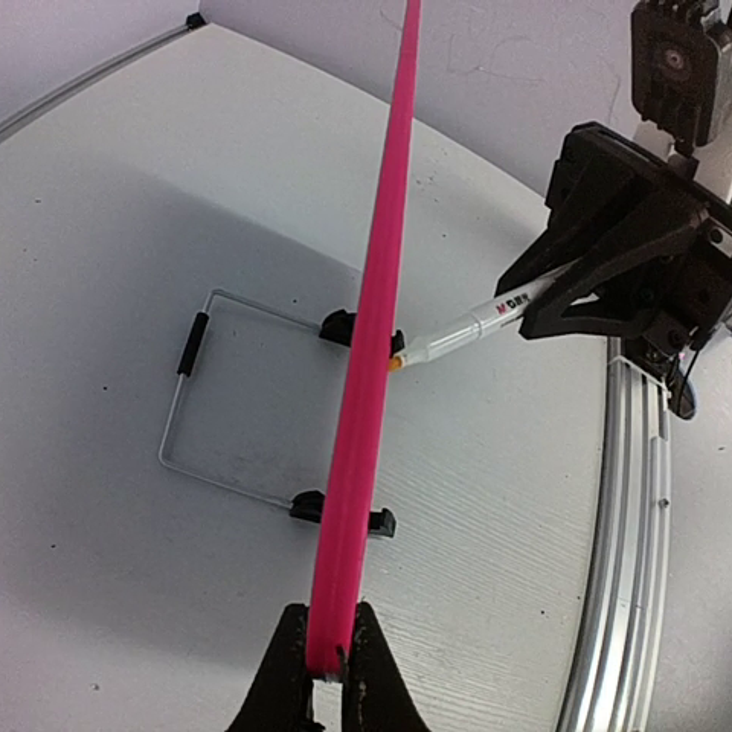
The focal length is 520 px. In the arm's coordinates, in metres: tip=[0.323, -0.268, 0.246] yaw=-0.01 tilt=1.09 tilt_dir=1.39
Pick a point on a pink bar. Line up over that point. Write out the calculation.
Pink bar: pixel (365, 395)
Going straight down, the gripper lands at: (211, 653)
Error right in the picture ≈ -0.007 m, after correcting for the viewing angle (in raw pixels, the point is right of the landing spot)
Error up in the picture ≈ 0.029 m
Picture right, in the arm's axes = (cos(yaw), sin(yaw)) = (cos(-0.01), sin(-0.01)) = (1.000, -0.010)
Picture up, in the arm's axes = (-sin(yaw), cos(yaw)) = (0.010, 1.000)
Move = error right · picture right + error up · picture up = -0.007 · (1.000, -0.010) + 0.029 · (0.010, 1.000) = (-0.007, 0.029) m
Goal = tip + move = (0.323, -0.268) + (-0.007, 0.029) = (0.316, -0.239) m
Distance to move = √((-0.007)² + 0.029²) = 0.030 m
Lined up before the move (within 0.02 m)? 0.030 ≥ 0.02, so no
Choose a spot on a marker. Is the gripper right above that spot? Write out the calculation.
Marker: pixel (487, 319)
Going straight down, the gripper lands at: (211, 653)
Error right in the picture ≈ 0.054 m
Error up in the picture ≈ 0.093 m
Picture right, in the arm's axes = (cos(yaw), sin(yaw)) = (cos(-0.01), sin(-0.01)) = (1.000, -0.010)
Picture up, in the arm's axes = (-sin(yaw), cos(yaw)) = (0.010, 1.000)
Move = error right · picture right + error up · picture up = 0.054 · (1.000, -0.010) + 0.093 · (0.010, 1.000) = (0.055, 0.092) m
Goal = tip + move = (0.323, -0.268) + (0.055, 0.092) = (0.378, -0.176) m
Distance to move = √(0.055² + 0.092²) = 0.107 m
Lined up (within 0.02 m)? 0.107 ≥ 0.02, so no
